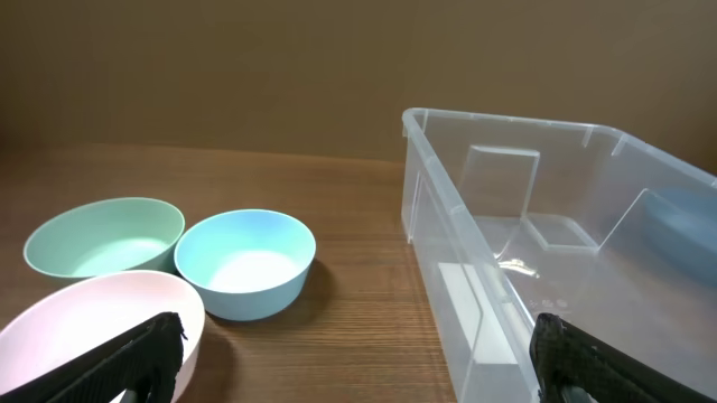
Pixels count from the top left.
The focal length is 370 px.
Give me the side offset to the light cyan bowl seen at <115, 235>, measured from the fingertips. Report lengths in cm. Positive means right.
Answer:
-25.0
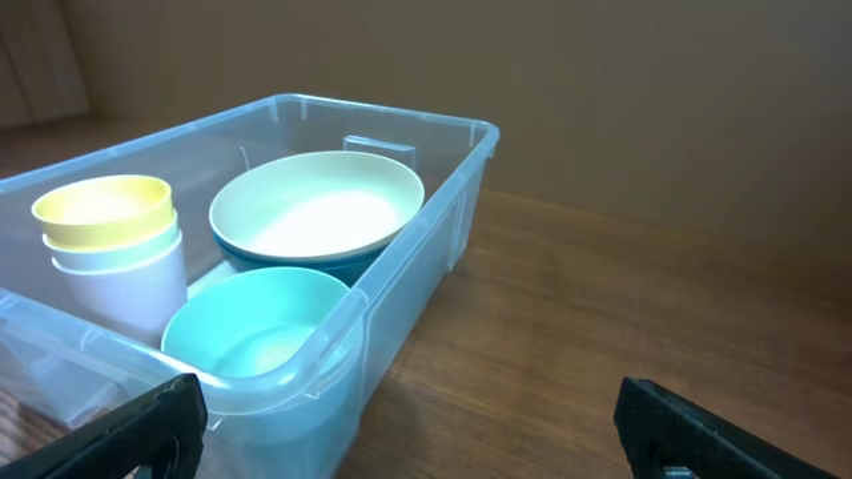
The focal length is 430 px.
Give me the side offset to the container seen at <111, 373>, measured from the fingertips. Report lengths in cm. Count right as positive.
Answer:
-12.8
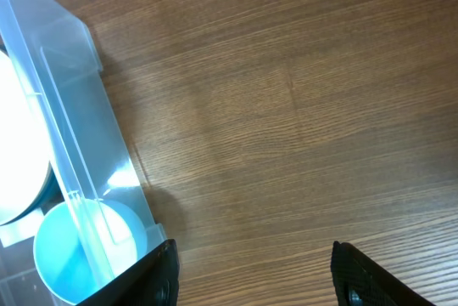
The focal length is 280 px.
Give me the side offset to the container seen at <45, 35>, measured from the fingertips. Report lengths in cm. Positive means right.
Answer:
-19.9
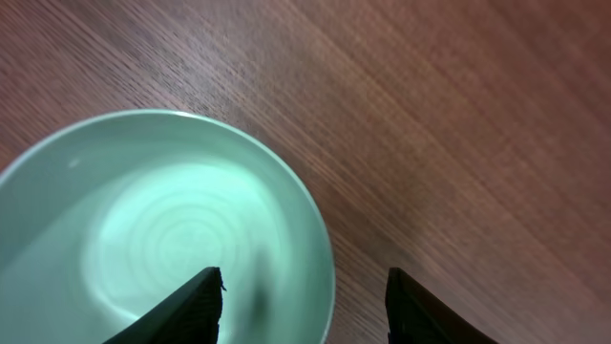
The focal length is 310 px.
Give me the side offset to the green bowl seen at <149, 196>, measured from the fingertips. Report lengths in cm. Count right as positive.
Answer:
-7.5
